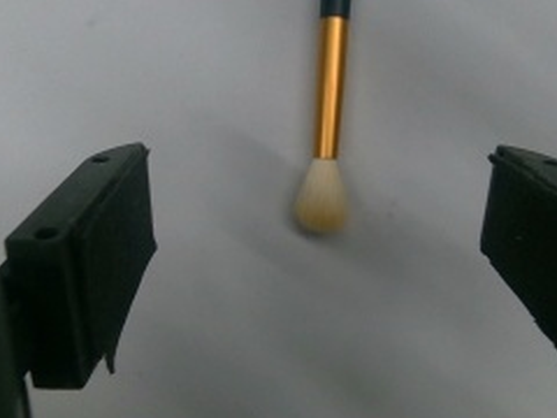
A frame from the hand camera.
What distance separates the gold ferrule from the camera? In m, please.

0.127 metres

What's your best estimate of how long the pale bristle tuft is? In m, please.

0.018 metres

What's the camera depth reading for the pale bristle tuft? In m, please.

0.128 metres

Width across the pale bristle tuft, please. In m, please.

0.011 metres

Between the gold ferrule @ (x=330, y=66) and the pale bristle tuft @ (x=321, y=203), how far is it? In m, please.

0.035 metres

